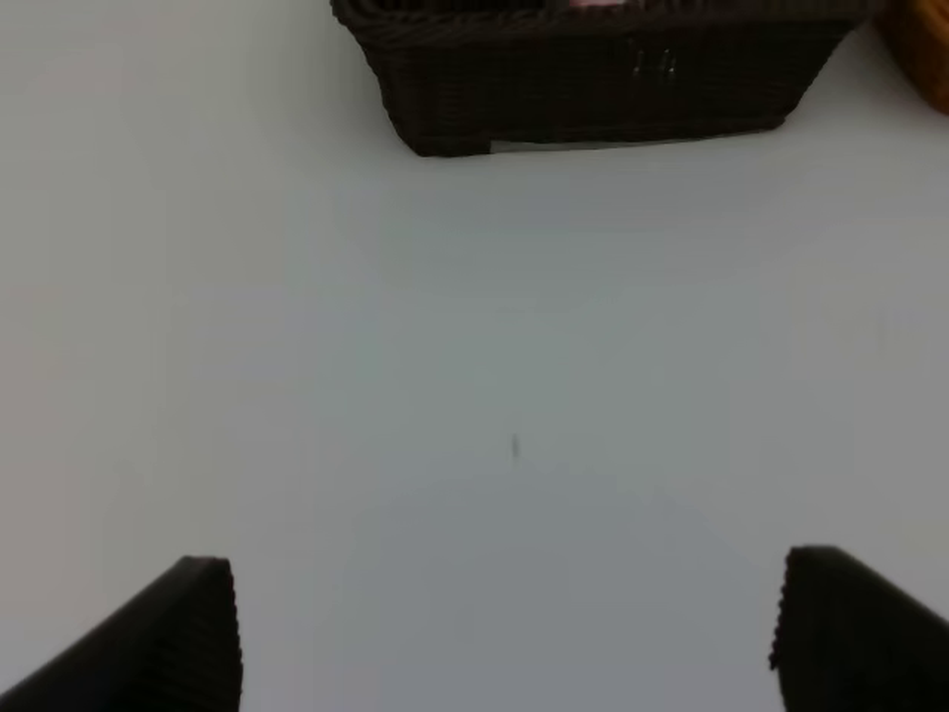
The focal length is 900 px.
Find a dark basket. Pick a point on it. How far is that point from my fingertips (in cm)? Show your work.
Where the fingertips would meet: pixel (507, 581), depth ~ 12.4 cm
Dark basket: pixel (476, 73), depth ~ 47.5 cm
Ahead = object depth - fingertip depth = 47.5 - 12.4 = 35.1 cm
Right of the fingertips ~ -0.6 cm
Down from the fingertips ~ -18.2 cm
Total distance = sqrt(ahead**2 + right**2 + down**2) = sqrt(35.1**2 + (-0.6)**2 + (-18.2)**2) = 39.5 cm
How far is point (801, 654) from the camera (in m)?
0.12
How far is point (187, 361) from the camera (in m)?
0.44
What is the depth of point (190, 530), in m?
0.39
